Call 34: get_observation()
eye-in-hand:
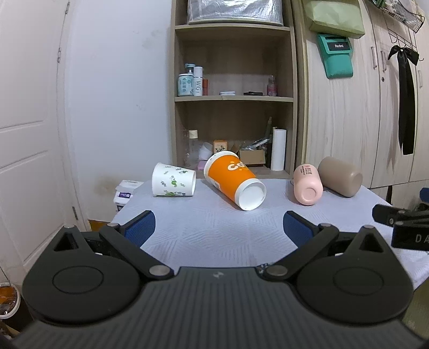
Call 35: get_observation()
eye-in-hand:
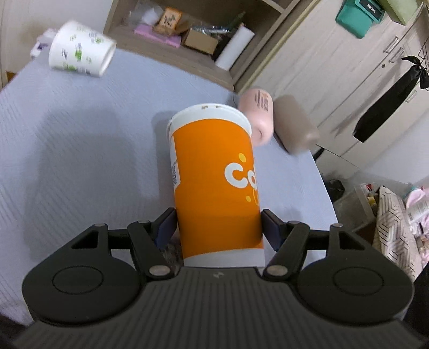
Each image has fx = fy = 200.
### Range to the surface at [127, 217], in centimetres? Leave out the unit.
15.9

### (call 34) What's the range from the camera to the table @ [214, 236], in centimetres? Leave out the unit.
29.3

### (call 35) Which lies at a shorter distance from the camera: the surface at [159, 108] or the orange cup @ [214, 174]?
orange cup @ [214, 174]

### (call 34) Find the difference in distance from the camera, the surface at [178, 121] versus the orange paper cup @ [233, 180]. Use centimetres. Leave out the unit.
44.4

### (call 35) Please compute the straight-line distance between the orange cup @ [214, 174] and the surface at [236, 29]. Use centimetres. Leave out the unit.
71.0

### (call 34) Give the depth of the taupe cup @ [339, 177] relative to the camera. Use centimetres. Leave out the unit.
40.1

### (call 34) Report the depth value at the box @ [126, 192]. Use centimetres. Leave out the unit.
94.2

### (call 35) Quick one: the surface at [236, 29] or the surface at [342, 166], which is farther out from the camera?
surface at [342, 166]

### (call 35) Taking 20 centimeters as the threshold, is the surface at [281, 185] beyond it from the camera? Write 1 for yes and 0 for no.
1

